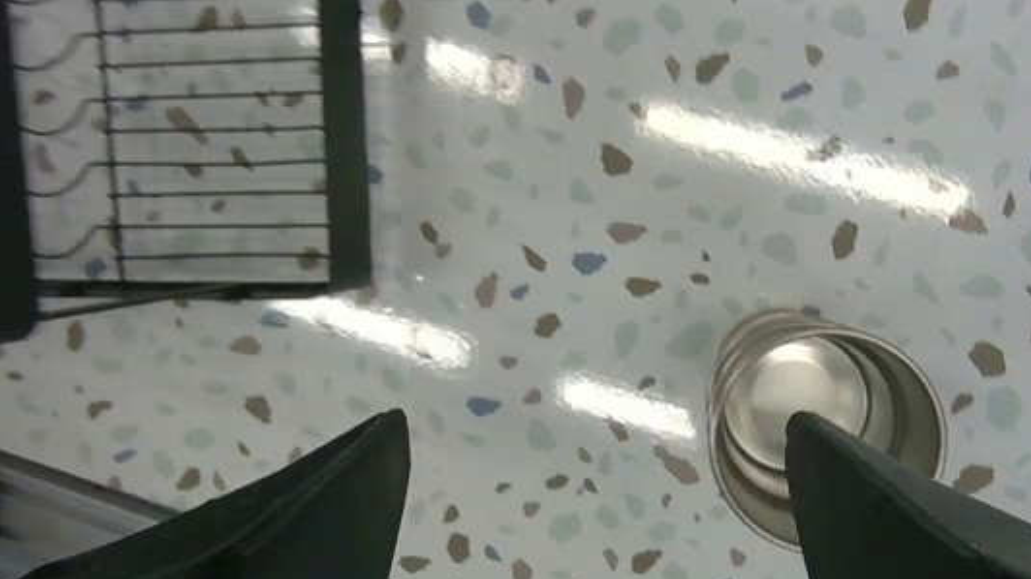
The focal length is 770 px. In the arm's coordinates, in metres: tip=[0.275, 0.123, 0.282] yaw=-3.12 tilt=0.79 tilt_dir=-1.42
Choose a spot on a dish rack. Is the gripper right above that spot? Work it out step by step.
Dish rack: pixel (167, 148)
Going straight down, the gripper lands at: (669, 322)
Offset right in the picture ~ -0.296 m
Offset up in the picture ~ 0.101 m
Picture right, in the arm's axes = (cos(yaw), sin(yaw)) = (cos(-3.12), sin(-3.12)) = (-1.000, -0.022)
Picture up, in the arm's axes = (-sin(yaw), cos(yaw)) = (0.022, -1.000)
Move = offset right * picture right + offset up * picture up = -0.296 * (-1.000, -0.022) + 0.101 * (0.022, -1.000) = (0.298, -0.094) m
Goal = tip + move = (0.275, 0.123) + (0.298, -0.094) = (0.573, 0.029) m
Length of the move = sqrt(0.298**2 + (-0.094)**2) = 0.312 m
Lined up (within 0.02 m)? 0.312 >= 0.02, so no
